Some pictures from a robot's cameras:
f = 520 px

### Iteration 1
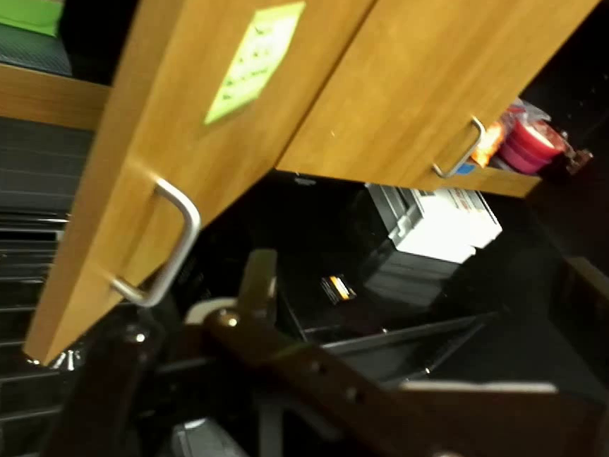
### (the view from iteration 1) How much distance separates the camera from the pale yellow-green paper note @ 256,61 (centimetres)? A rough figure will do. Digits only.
35


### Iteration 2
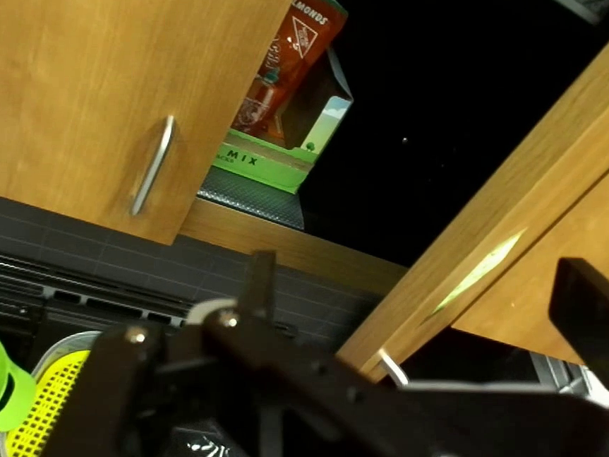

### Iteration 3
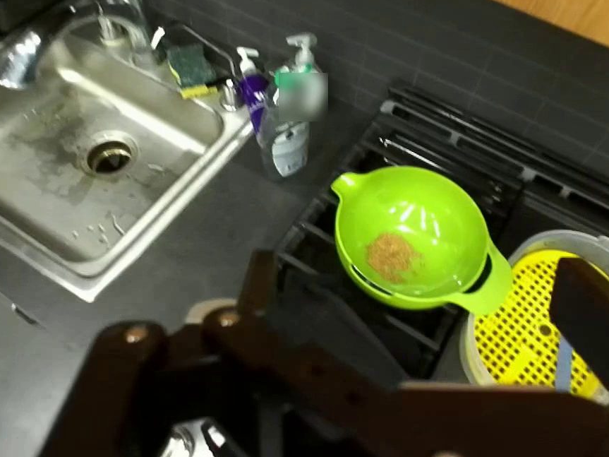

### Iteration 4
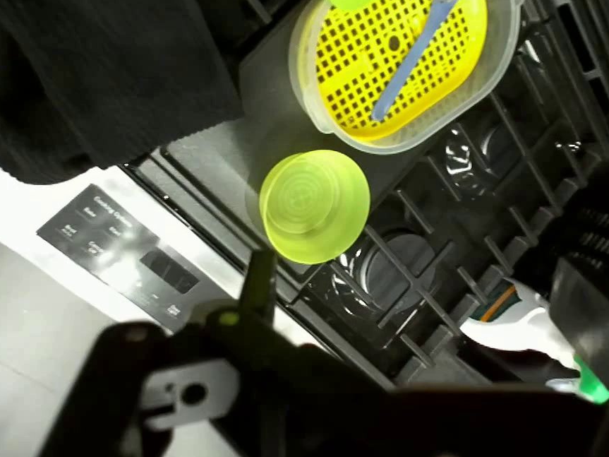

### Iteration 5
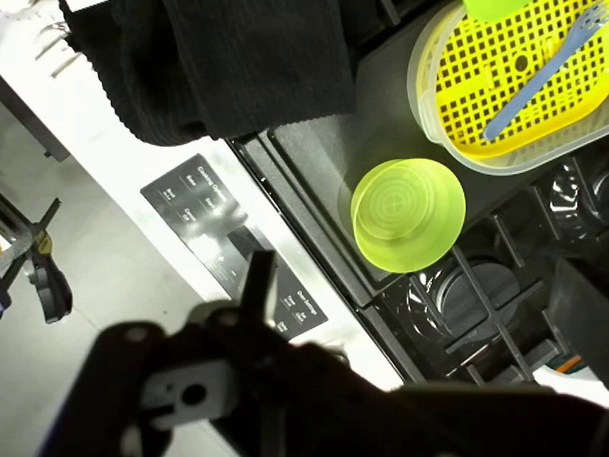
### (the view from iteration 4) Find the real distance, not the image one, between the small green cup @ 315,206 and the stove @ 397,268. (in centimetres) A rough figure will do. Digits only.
18

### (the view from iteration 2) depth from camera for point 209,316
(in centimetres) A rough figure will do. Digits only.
12


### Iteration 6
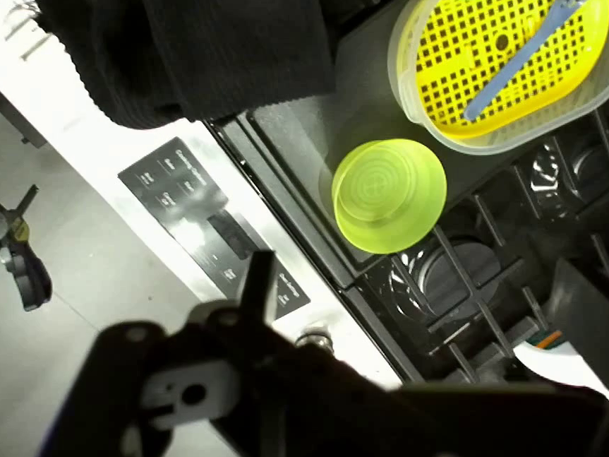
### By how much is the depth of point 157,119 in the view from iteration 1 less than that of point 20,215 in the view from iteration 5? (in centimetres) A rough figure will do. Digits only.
31

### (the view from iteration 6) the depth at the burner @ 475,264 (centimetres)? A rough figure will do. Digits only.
66

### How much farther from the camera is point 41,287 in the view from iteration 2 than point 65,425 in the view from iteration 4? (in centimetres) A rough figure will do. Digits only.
85

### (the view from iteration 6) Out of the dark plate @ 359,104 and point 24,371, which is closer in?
dark plate @ 359,104

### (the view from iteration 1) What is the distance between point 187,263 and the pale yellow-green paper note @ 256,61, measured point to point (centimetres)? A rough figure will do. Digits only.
75

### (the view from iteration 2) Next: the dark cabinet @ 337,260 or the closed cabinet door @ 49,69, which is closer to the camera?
closed cabinet door

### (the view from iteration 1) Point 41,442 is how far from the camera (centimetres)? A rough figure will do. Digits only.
74

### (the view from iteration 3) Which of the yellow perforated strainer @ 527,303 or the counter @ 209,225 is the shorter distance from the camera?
yellow perforated strainer

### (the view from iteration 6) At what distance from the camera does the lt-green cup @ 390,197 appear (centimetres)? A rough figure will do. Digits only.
55

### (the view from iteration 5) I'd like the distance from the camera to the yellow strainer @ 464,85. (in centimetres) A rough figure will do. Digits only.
49

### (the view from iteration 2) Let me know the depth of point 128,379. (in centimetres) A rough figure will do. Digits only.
10

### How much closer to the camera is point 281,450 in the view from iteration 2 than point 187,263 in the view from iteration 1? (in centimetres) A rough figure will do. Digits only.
96

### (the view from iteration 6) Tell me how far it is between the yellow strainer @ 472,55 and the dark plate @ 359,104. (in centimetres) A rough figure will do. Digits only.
12

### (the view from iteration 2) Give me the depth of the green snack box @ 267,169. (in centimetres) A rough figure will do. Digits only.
60

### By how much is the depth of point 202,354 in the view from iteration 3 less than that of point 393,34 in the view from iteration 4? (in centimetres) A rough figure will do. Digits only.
41

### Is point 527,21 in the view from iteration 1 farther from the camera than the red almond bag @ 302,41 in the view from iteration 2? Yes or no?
Yes

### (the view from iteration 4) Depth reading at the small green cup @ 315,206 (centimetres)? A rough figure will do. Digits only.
57

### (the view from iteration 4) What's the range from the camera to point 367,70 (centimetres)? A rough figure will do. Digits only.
52

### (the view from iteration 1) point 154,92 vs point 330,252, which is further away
point 330,252

